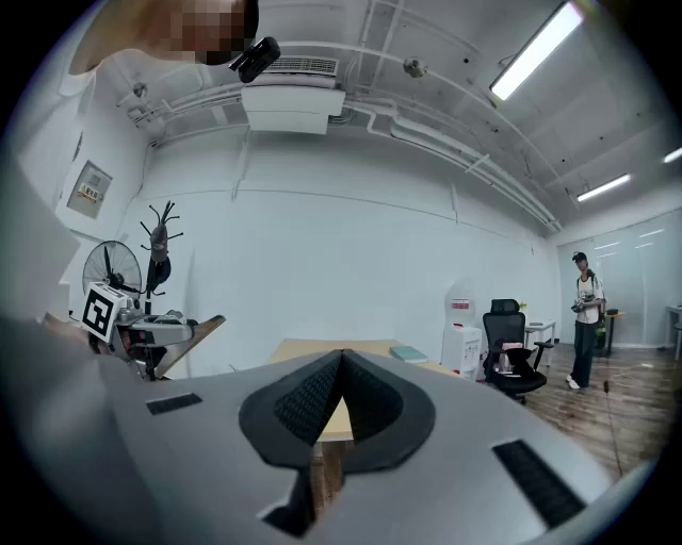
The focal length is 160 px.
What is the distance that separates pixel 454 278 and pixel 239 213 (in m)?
2.47

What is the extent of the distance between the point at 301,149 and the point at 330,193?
75.8 cm

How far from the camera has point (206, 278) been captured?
1.28 metres

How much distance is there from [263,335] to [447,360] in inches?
73.62

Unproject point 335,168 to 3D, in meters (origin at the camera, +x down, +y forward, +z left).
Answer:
(-1.151, 1.674, 0.069)

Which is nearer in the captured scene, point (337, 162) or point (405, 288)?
point (405, 288)

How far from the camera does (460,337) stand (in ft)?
4.26

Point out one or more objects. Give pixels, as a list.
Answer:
- table (320, 349)

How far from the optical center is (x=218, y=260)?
1328 millimetres

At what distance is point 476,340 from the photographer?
4.186 ft

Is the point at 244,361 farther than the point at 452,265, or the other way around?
the point at 452,265

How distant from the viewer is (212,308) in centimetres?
125.2

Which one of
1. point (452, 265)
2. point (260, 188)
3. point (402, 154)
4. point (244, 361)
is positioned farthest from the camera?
point (402, 154)

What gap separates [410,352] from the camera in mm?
965

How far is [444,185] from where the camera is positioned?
1.91 m

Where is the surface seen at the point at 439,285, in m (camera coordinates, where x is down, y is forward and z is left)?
(0.189, 1.619, -1.091)

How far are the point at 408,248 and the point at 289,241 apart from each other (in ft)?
3.99

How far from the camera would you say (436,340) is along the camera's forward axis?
1516mm
